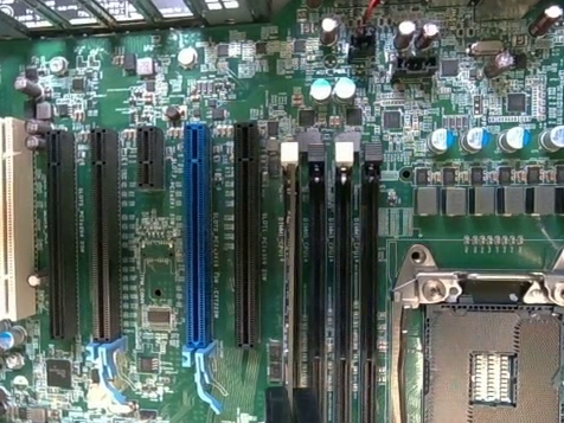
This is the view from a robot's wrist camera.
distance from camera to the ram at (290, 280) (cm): 19
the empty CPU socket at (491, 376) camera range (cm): 18
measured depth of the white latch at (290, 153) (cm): 18
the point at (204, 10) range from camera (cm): 18
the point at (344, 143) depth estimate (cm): 17
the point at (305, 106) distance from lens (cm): 19
